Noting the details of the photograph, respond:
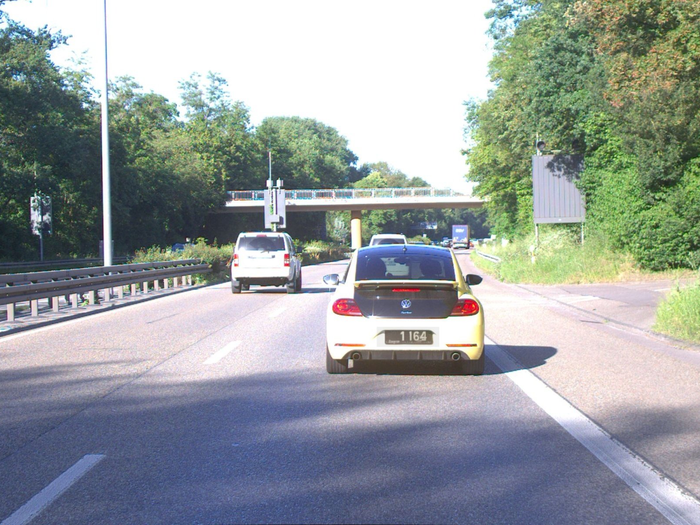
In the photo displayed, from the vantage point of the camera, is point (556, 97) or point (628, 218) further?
point (556, 97)

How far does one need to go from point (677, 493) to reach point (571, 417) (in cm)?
400

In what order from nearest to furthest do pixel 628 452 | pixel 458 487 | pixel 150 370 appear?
pixel 458 487
pixel 628 452
pixel 150 370

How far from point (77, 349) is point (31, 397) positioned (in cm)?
654

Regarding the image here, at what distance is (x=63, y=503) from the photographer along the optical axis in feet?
29.0

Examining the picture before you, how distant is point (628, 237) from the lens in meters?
47.0

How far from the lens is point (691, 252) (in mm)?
43712

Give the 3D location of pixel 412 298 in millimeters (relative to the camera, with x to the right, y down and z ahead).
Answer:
(654, 374, 15678)

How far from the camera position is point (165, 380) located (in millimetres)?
16738

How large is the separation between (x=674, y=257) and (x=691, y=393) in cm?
2908

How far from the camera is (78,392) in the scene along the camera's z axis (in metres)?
15.2

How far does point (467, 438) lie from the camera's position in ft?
39.0

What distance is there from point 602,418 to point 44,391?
5.76 meters

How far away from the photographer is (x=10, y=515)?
332 inches

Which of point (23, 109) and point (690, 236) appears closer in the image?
point (690, 236)

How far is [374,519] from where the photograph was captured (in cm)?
842

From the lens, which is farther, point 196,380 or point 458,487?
point 196,380

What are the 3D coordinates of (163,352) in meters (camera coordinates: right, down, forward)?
(-2.54, 1.22, 20.38)

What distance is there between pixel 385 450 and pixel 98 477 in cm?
231

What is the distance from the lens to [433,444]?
11.5 m

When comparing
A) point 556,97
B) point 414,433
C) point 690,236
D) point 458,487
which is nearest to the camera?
point 458,487

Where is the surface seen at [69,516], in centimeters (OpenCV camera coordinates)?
(-157, 141, 838)

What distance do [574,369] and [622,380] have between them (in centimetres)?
154
